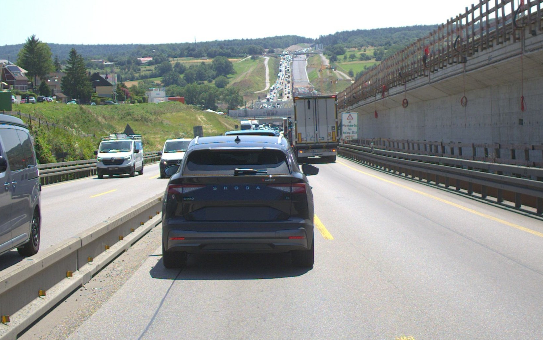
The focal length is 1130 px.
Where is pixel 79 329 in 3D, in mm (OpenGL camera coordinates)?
(-1578, -1299, -9294)

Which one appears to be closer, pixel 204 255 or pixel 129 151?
pixel 204 255

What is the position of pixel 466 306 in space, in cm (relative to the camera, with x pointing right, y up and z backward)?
(183, -127, -1059)

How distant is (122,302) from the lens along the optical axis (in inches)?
431

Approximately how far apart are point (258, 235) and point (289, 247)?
15.1 inches

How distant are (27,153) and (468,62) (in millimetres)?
32446

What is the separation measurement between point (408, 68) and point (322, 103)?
5.49 m

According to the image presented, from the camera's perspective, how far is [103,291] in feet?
38.5

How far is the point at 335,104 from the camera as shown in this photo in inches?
2633

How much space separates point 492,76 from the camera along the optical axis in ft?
139

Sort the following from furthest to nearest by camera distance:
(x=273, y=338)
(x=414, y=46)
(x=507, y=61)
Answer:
(x=414, y=46) → (x=507, y=61) → (x=273, y=338)

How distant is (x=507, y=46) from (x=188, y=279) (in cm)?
2706

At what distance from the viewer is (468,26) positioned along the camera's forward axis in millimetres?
44285

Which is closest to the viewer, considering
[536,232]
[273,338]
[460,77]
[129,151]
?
[273,338]

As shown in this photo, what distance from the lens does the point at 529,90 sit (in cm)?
3918

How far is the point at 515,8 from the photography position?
35685mm

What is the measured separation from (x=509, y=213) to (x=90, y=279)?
1296 centimetres

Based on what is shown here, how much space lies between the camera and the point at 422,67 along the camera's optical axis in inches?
2345

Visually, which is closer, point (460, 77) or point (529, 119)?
point (529, 119)

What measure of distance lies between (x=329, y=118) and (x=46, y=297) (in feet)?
188

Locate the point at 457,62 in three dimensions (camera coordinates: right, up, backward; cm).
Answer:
(798, 456, -4849)

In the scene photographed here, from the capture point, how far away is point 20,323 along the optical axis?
28.3 feet

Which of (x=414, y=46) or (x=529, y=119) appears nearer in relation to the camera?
(x=529, y=119)
